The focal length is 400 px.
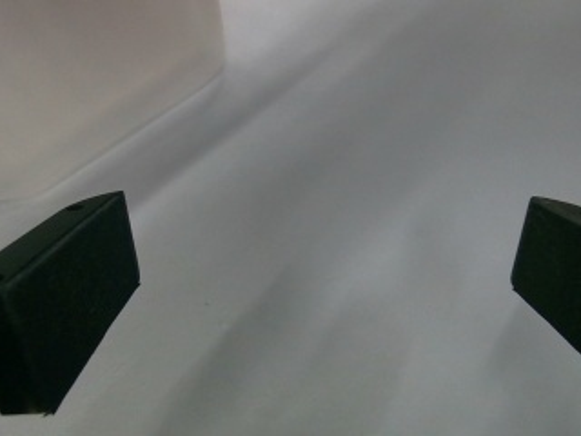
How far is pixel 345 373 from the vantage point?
0.12 meters

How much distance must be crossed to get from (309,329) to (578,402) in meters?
0.08

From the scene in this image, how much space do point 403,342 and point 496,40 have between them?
162mm

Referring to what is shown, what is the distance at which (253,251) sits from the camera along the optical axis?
0.488 ft

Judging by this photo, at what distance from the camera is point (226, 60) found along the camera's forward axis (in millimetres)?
208

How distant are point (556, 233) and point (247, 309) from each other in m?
0.10

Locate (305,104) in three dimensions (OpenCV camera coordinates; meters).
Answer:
(0.007, -0.053, 0.186)

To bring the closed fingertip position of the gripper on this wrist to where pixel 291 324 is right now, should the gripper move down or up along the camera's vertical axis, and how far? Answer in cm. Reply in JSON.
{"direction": "down", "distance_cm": 3.4}

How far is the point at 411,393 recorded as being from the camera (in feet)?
0.39

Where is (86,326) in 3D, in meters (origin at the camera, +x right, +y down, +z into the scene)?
(-0.038, 0.020, 0.074)

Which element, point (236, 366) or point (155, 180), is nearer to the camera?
point (236, 366)

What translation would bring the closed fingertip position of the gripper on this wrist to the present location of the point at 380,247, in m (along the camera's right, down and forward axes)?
(0.021, 0.009, 0.033)

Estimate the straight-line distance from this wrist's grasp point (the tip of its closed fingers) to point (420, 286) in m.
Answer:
0.05

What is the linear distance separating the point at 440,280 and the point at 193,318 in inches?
3.42

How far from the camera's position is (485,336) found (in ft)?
0.41

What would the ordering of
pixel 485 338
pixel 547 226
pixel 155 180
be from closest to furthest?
pixel 547 226, pixel 485 338, pixel 155 180

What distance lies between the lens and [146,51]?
162 mm

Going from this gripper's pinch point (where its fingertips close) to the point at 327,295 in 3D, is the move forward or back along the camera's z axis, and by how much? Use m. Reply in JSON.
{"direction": "forward", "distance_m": 0.026}

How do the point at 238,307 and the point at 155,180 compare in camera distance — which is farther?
the point at 155,180

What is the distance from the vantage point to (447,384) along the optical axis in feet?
0.39

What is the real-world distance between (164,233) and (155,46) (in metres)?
0.08

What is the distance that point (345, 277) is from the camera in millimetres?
140

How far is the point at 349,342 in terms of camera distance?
0.13 m

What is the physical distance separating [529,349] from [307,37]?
0.583 ft

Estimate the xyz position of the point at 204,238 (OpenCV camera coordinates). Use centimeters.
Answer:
(-3.3, 0.8, 15.4)

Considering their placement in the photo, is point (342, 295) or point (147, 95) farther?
point (147, 95)

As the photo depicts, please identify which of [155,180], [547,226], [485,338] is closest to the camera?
[547,226]
